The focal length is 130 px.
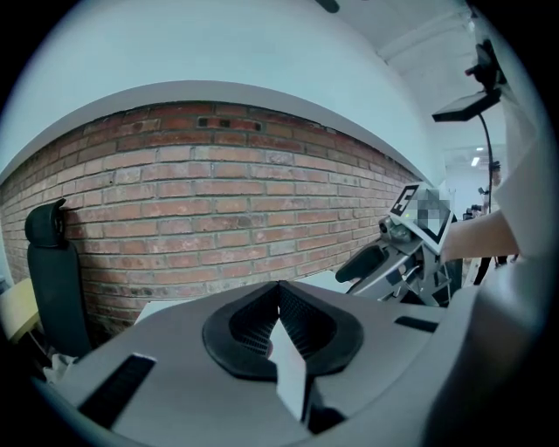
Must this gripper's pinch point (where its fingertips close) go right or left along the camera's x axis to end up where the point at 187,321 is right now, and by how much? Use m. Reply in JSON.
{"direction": "left", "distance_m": 0.058}

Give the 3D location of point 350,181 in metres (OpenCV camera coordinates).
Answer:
(0.388, -0.215, 0.636)

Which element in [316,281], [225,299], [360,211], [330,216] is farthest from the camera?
[360,211]

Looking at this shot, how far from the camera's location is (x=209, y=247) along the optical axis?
414 mm

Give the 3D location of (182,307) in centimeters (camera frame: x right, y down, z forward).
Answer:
(-6.1, 5.6, 6.5)

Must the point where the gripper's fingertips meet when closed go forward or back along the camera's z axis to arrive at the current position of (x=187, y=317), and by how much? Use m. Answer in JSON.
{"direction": "back", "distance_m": 0.053}

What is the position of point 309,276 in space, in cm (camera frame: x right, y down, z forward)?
(15.0, 26.1, 58.7)

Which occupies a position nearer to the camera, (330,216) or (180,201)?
(180,201)

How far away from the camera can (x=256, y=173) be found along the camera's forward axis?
0.448 m

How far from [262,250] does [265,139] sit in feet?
1.370

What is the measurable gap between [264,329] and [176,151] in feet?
1.679

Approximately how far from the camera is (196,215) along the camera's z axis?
389mm

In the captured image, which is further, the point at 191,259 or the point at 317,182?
the point at 317,182

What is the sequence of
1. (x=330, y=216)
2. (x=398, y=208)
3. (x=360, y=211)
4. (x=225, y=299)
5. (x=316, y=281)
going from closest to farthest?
(x=225, y=299) < (x=398, y=208) < (x=316, y=281) < (x=330, y=216) < (x=360, y=211)

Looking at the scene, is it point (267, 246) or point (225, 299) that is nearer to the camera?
point (225, 299)

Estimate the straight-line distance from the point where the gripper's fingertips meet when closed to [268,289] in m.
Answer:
0.025

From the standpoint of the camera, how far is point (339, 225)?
0.629 meters

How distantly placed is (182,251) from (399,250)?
0.543m

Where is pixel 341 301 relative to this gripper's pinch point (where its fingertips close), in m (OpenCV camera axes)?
(0.032, -0.003, -0.039)

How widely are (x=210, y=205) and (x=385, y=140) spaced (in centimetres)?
92.7

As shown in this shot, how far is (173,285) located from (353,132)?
3.286 feet

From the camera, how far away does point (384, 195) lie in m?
0.806

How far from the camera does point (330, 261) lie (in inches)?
24.92

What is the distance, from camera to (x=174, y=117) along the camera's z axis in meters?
0.308

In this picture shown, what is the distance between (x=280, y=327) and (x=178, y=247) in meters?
0.404

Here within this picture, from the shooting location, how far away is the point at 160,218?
343 millimetres

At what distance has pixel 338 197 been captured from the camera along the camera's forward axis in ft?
1.997
